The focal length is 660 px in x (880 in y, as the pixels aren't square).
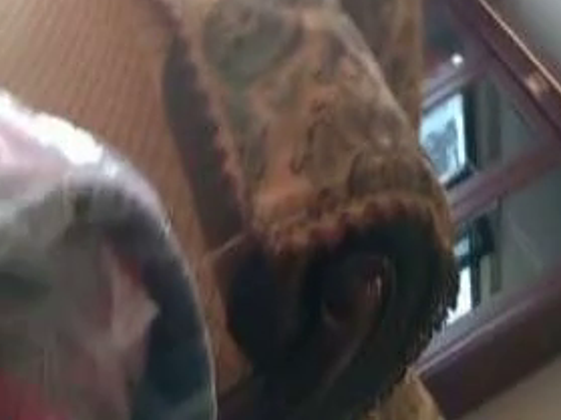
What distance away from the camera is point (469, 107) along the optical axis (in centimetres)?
325.3

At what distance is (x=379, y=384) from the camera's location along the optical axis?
0.659 meters

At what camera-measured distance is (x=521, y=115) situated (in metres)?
3.021

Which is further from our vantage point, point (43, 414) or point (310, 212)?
point (310, 212)

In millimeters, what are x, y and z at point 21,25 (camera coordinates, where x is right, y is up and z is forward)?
(-395, 212, 956)

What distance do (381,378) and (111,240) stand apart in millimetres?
383

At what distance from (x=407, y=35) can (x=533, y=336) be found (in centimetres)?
160.2

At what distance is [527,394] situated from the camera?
8.948 feet

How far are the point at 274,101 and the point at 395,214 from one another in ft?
0.405

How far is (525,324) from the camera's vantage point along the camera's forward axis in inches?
99.86

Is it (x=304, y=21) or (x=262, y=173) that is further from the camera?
(x=304, y=21)

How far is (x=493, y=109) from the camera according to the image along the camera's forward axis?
10.706ft

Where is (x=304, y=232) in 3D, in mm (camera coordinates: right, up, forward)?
(16, -13, 508)

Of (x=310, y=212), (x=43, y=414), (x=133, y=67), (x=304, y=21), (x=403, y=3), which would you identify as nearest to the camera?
(x=43, y=414)

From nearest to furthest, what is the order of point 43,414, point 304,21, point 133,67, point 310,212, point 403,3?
point 43,414 → point 310,212 → point 304,21 → point 133,67 → point 403,3

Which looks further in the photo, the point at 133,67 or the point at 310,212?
the point at 133,67

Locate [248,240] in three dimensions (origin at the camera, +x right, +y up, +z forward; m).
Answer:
(-0.029, -0.019, 0.555)

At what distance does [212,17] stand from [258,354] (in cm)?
24.3

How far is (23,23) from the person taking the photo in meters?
0.959

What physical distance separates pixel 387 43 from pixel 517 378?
178.3 cm

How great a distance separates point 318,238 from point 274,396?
0.184 meters

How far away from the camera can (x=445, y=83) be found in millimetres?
3247

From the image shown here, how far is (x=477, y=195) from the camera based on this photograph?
109.79 inches
